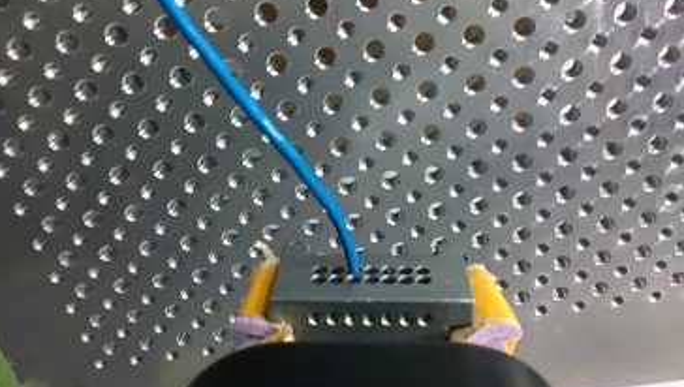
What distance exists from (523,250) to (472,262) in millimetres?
26

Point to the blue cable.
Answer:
(247, 106)

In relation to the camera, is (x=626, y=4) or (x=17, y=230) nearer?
(x=626, y=4)

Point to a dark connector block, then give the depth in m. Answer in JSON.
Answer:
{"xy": [369, 294], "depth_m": 0.114}

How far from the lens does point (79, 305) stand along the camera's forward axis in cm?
29.7

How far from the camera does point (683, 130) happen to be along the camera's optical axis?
24.6 centimetres

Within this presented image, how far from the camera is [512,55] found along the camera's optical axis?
23.1 cm

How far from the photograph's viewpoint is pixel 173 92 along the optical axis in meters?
0.240

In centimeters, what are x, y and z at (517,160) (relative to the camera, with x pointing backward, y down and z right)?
(-25.8, -1.5, 8.1)

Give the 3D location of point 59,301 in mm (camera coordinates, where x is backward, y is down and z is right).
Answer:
(-296, 55, -144)

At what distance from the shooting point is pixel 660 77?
9.25 inches

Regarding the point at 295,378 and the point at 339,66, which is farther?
the point at 339,66

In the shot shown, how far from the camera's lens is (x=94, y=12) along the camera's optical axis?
0.225 m

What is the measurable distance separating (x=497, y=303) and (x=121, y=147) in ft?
0.627

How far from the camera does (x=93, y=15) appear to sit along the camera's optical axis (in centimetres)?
22.5

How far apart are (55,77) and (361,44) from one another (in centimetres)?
12.6

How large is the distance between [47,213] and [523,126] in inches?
8.71

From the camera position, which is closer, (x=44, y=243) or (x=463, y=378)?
(x=463, y=378)

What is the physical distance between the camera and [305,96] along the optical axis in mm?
240
